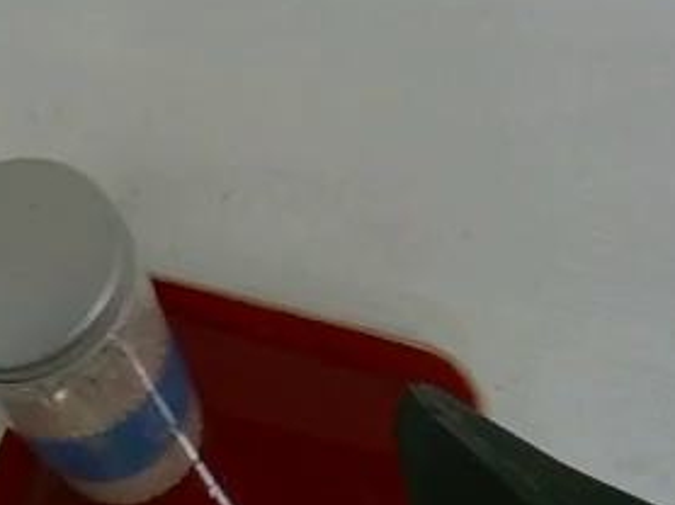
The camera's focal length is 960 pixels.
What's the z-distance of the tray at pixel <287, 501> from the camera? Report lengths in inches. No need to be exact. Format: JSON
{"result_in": 14}
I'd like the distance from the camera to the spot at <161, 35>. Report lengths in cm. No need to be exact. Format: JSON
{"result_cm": 45}
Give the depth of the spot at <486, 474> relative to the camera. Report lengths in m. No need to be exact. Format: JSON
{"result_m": 0.11}
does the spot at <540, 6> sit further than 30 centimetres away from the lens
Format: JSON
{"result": true}
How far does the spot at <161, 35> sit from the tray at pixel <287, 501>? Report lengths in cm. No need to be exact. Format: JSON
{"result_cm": 23}
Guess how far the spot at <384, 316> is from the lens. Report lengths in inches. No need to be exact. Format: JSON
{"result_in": 15}
